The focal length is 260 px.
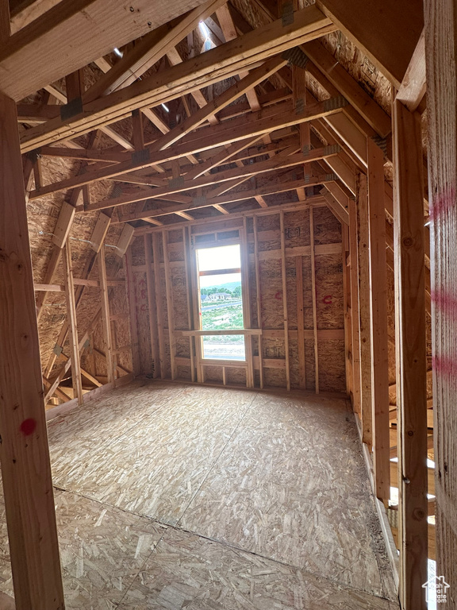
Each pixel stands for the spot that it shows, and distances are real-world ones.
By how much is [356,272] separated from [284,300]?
61.5 inches

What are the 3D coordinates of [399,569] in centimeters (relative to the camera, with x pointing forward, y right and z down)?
(138, 91, 141)

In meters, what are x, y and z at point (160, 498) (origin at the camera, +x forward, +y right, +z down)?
(2.25, -0.59, 1.67)

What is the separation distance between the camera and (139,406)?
166 inches

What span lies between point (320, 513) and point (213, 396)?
264 centimetres

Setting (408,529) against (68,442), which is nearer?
(408,529)

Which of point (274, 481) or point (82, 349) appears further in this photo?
point (82, 349)

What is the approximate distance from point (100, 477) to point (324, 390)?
3.45 metres

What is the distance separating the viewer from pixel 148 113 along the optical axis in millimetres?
2578

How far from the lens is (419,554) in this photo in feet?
3.96

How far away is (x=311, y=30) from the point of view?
126 cm

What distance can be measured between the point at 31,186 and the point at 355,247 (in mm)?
4023

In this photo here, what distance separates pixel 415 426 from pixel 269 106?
2.72 meters

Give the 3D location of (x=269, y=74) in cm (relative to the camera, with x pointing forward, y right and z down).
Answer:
(188, 30, -167)

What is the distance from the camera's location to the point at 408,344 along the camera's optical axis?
1149mm

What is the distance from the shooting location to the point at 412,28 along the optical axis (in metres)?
0.92

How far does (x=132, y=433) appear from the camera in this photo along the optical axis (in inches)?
132

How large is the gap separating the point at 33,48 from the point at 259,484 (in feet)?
9.61

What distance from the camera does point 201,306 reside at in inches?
207

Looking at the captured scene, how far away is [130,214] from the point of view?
470cm

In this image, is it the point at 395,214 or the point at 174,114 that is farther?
the point at 174,114

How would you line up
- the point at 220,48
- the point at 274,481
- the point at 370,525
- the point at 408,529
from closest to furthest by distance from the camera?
the point at 408,529 < the point at 220,48 < the point at 370,525 < the point at 274,481

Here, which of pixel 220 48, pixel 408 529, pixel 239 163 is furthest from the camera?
pixel 239 163
